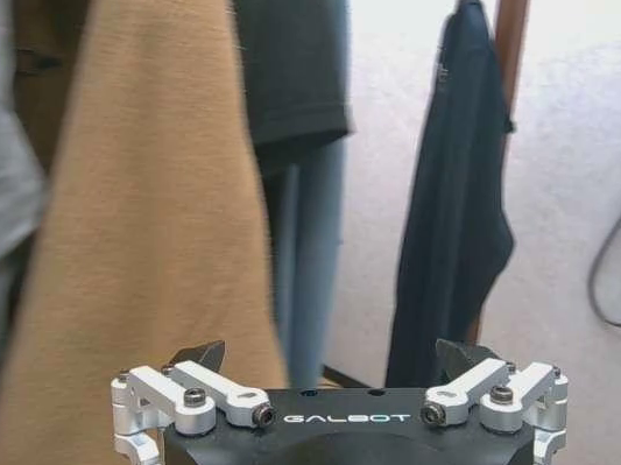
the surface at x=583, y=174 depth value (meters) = 1.43
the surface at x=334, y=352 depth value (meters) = 2.14
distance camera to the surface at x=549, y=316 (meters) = 1.51
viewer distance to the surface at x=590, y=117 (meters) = 1.41
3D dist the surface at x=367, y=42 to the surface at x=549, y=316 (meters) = 1.28
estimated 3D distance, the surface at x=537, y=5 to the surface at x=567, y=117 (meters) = 0.36
